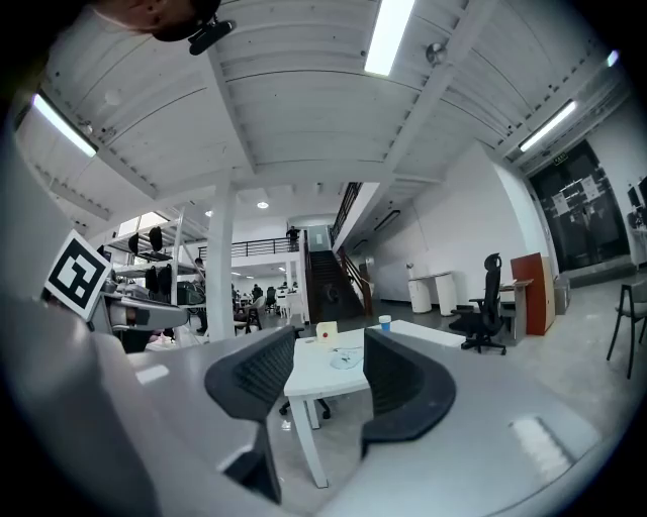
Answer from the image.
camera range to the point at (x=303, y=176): 1.988 metres.
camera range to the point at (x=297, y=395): 0.400 metres.
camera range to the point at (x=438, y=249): 2.651 metres.
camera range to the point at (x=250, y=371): 0.064 metres.
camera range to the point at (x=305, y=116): 1.327 metres.
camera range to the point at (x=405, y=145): 1.610 metres.
